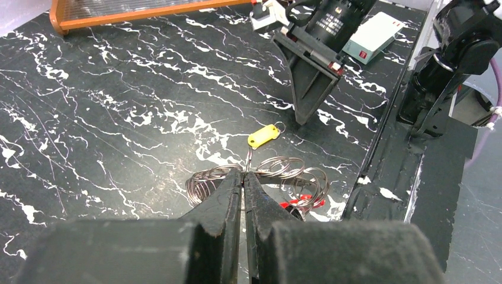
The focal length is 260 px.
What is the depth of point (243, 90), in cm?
43.3
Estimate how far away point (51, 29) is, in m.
0.51
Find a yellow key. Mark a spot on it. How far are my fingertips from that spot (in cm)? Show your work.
Where the fingertips would meet: pixel (242, 175), depth ≈ 14.9 cm
Yellow key: pixel (269, 132), depth ≈ 38.5 cm
Forward = object depth - fingertip depth = 38.5 - 14.9 = 23.6 cm
Right of the fingertips ≈ 3.6 cm
Down from the fingertips ≈ -3.5 cm
Distance = √(forward² + right² + down²) = √(23.6² + 3.6² + (-3.5)²) = 24.1 cm
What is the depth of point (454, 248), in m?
0.31
